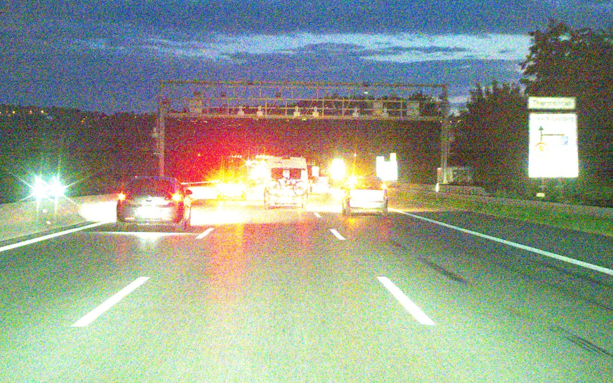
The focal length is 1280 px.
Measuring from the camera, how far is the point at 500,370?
32.8 feet

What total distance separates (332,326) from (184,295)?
11.4 feet

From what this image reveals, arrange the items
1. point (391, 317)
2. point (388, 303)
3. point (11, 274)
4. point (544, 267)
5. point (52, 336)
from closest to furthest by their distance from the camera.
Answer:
point (52, 336) < point (391, 317) < point (388, 303) < point (11, 274) < point (544, 267)

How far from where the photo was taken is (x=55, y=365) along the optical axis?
9.98m

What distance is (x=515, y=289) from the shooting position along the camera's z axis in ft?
56.2

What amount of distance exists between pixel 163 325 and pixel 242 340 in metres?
1.59

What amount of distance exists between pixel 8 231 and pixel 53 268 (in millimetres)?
8269

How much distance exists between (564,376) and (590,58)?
168ft

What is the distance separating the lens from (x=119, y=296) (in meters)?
15.5

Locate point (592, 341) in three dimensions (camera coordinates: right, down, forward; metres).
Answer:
(2.64, 1.37, 11.84)

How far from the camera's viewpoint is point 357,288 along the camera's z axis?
16.9 m

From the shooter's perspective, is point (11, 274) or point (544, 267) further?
point (544, 267)

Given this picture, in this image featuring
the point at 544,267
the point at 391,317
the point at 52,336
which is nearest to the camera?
the point at 52,336

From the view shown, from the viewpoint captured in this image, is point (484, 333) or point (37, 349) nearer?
point (37, 349)

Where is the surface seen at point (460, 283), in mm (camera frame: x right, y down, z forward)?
(2153, 1285, 17865)

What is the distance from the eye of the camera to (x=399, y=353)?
10.9 metres

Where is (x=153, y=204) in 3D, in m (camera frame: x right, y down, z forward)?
(-3.84, 0.33, 32.08)

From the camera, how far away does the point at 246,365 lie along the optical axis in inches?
396

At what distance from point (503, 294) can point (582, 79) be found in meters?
45.8

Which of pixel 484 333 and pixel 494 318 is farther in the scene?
pixel 494 318

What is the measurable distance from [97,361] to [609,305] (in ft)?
23.9

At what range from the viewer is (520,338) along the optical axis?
39.5 ft

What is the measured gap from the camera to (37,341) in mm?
11311
